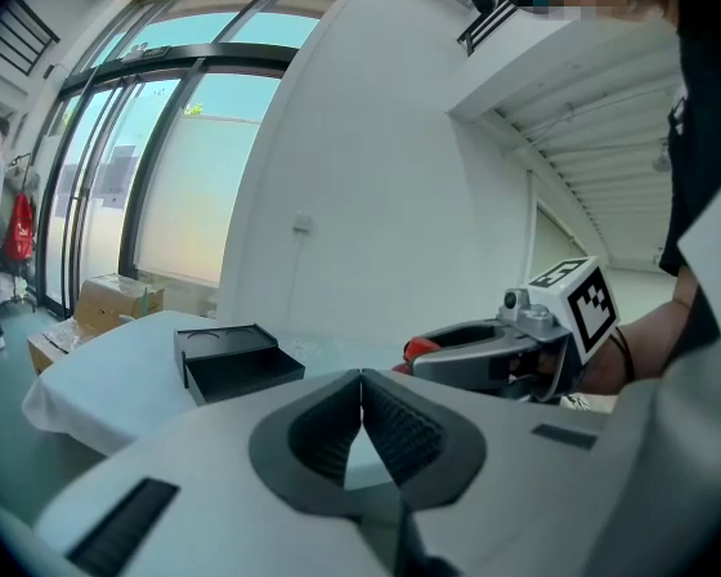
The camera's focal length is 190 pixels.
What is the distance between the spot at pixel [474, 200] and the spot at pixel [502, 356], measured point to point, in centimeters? about 151cm
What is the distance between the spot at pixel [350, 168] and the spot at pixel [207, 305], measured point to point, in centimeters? about 151cm
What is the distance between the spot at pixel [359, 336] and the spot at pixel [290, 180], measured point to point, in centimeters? about 96cm
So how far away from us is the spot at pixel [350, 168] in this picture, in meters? about 0.98m
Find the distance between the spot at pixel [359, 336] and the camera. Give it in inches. about 45in
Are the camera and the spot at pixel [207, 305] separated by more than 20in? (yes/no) yes
